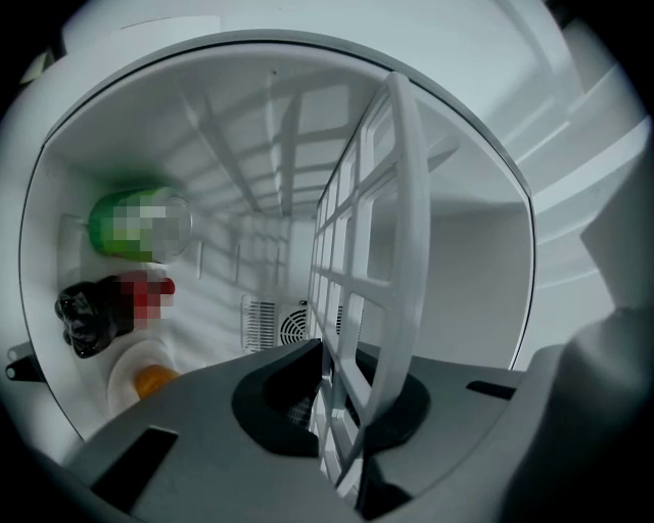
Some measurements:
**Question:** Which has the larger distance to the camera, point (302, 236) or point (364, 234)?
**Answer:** point (302, 236)

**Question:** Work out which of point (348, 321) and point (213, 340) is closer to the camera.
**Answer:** point (348, 321)

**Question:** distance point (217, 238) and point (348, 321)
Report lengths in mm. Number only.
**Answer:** 232

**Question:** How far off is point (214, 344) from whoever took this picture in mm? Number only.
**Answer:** 205

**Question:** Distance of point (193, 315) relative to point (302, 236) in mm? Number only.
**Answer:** 222

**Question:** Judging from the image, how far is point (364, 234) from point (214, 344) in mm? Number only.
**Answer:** 288

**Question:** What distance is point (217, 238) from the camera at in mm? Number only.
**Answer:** 206

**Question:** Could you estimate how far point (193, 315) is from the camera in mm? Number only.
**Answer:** 197

